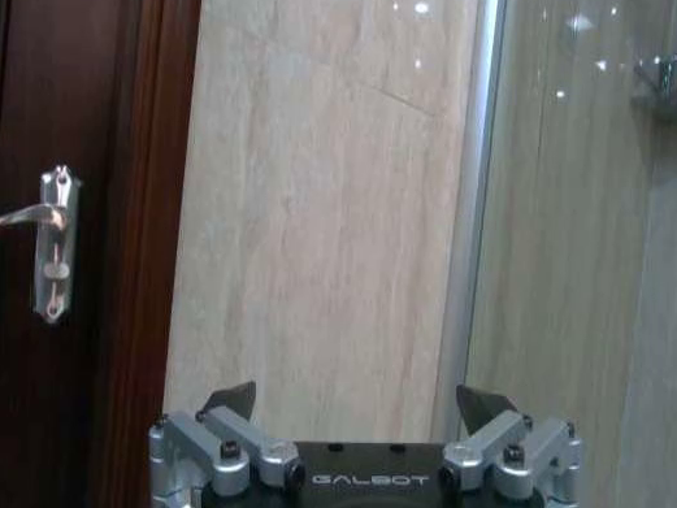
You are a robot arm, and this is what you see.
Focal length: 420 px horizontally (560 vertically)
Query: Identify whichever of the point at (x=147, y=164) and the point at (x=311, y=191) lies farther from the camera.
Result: The point at (x=311, y=191).
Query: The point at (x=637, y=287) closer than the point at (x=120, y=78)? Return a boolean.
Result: False
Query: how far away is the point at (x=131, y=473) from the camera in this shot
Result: 20.1 inches.
